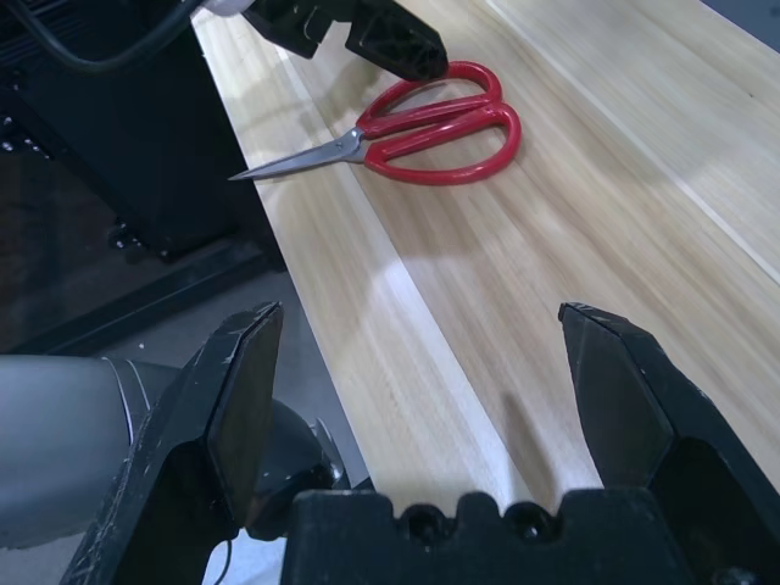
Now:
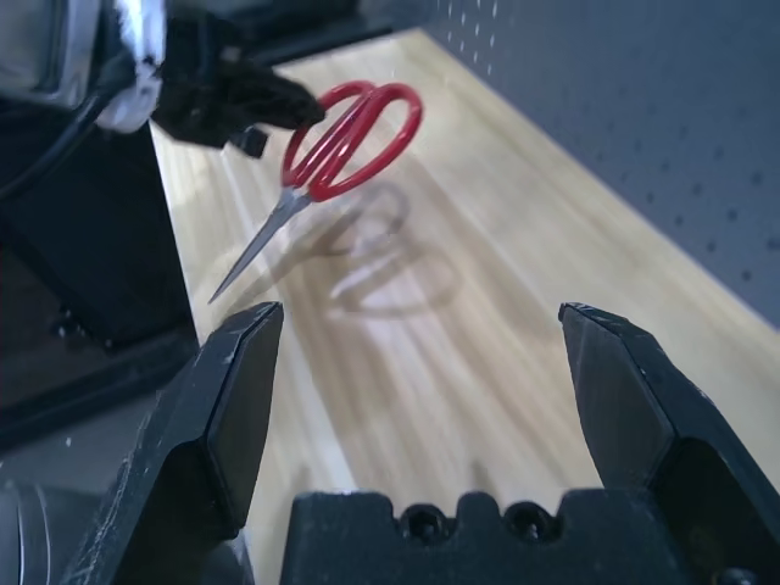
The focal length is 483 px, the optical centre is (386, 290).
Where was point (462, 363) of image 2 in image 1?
[551, 212]
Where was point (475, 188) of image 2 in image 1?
[553, 28]
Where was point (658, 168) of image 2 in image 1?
out of view
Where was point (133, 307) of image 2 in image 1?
[184, 215]
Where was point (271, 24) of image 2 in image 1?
out of view
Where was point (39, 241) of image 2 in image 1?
[87, 150]
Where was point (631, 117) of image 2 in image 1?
out of view
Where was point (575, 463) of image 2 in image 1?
[683, 305]
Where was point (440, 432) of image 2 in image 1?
[531, 281]
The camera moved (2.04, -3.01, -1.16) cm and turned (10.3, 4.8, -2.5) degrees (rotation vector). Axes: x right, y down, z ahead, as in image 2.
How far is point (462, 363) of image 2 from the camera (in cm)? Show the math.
Same point in image 1: (551, 212)
Lens distortion: small
Without the rotation = (551, 212) rotated by (-10.3, -4.8, 2.5) degrees = (507, 306)
Disparity in y = 306 - 363 = -57 px
Pixels from centre = 306 - 290 = 16 px
Depth = (focal length · move down - pixels from centre · move ahead) / disparity = (483 · (-3.01) - 16 · (-1.16)) / (-57) = (-1453.83 - (-18.56)) / (-57) = -1435.27 / (-57) = 25.2 cm
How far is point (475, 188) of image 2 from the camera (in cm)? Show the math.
Same point in image 1: (553, 28)
Lens distortion: small
Without the rotation = (553, 28) rotated by (-10.3, -4.8, 2.5) degrees = (507, 142)
Disparity in y = 142 - 188 = -46 px
Pixels from centre = 142 - 290 = -148 px
Depth = (focal length · move down - pixels from centre · move ahead) / disparity = (483 · (-3.01) - (-148) · (-1.16)) / (-46) = (-1453.83 - 171.68) / (-46) = -1625.51 / (-46) = 35.3 cm
